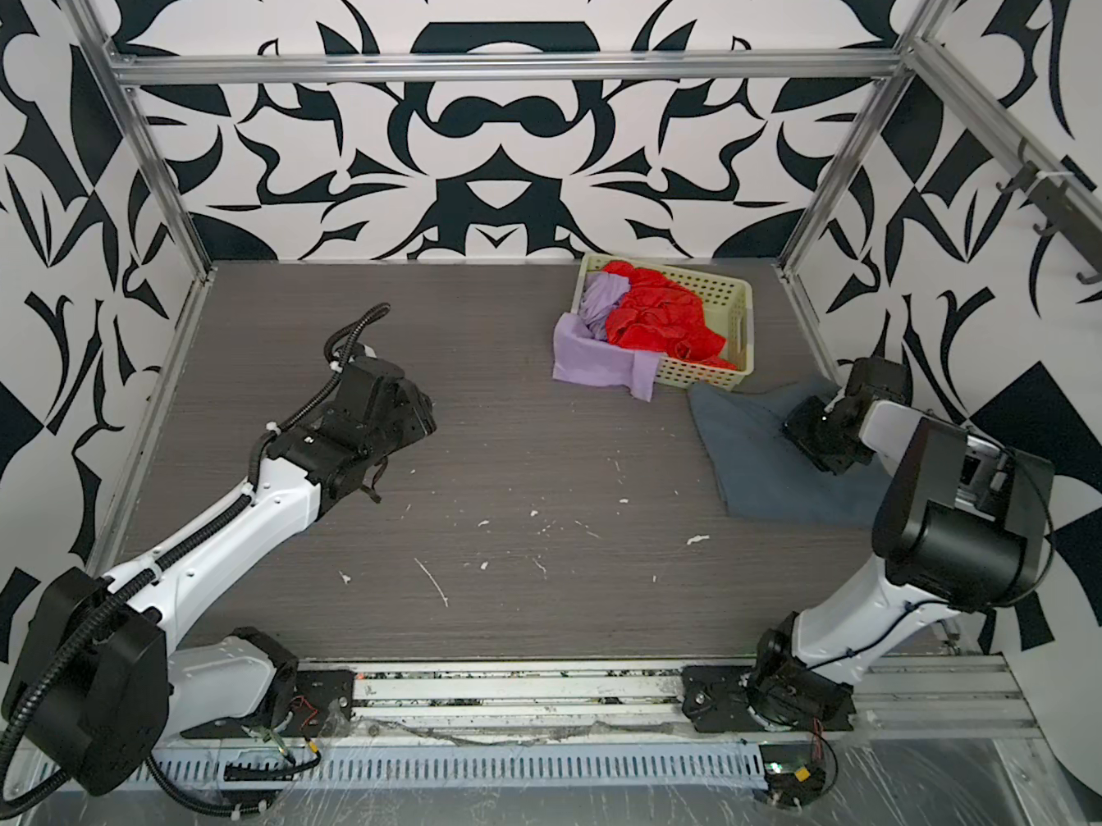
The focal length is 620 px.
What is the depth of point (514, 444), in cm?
98.2
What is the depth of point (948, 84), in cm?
84.1
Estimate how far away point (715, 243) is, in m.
1.250
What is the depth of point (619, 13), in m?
0.912
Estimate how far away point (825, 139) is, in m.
1.058
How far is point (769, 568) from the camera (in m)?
0.861
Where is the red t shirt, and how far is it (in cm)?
(660, 314), 102.4 cm
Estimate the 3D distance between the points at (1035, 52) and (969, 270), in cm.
26.9
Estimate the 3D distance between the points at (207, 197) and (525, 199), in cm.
59.0
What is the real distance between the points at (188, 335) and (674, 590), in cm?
94.4
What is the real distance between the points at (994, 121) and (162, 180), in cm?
123.8
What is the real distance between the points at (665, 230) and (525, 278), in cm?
28.9
